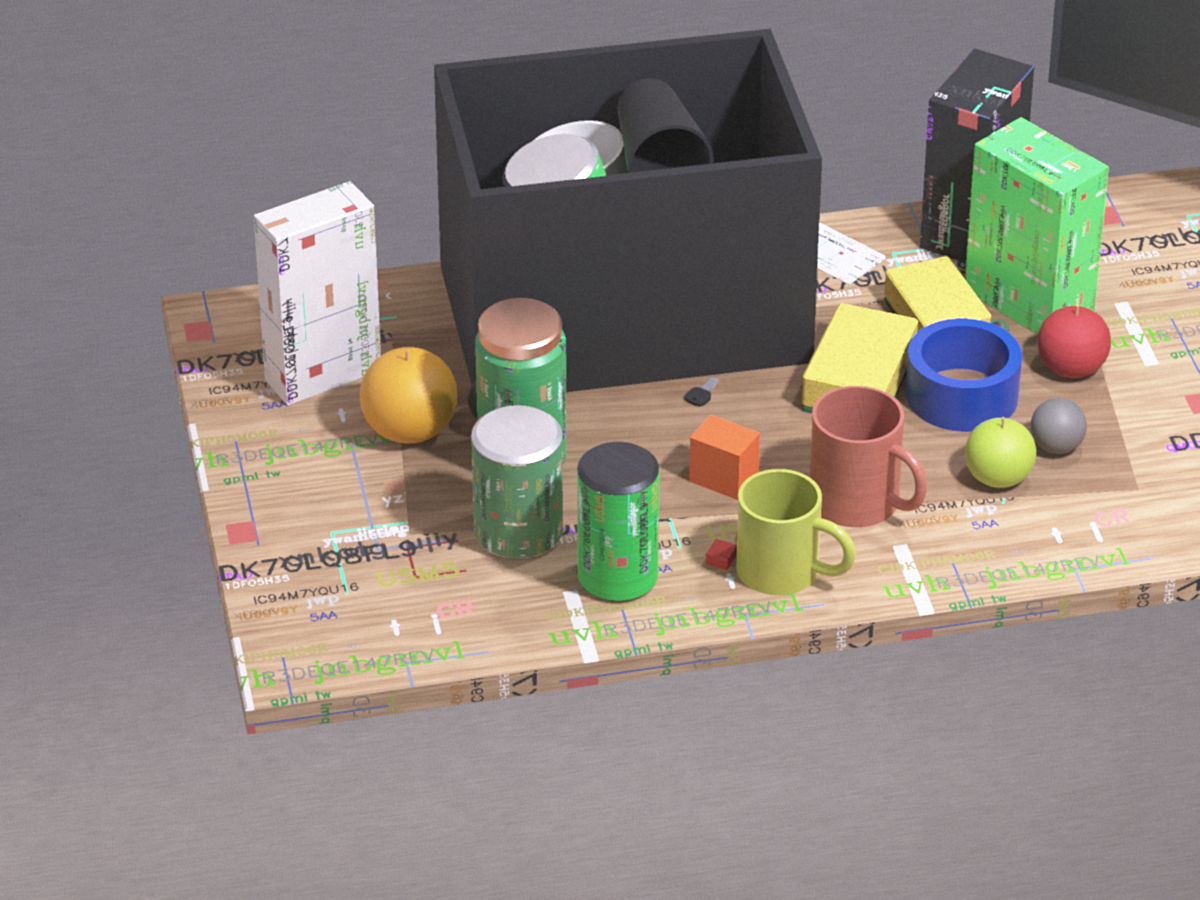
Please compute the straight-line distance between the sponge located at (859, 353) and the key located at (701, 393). around 0.14 m
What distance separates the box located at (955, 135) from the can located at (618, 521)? around 0.56 m
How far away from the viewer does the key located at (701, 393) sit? around 3.51 m
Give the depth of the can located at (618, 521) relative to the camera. around 3.24 m
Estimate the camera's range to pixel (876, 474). around 3.34 m
